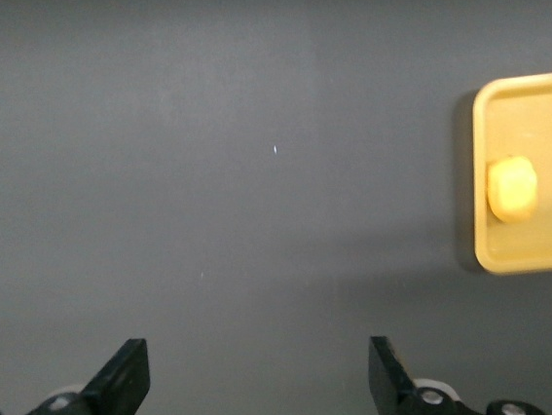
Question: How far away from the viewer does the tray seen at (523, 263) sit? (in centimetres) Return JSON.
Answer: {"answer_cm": 52.1}

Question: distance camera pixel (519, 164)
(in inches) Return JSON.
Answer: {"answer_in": 19.0}

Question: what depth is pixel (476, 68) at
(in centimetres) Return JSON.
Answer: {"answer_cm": 51.1}

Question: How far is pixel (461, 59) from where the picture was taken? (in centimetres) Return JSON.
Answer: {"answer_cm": 51.0}

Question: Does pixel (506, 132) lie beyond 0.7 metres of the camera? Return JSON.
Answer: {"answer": false}

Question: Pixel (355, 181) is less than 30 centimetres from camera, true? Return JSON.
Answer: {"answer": false}

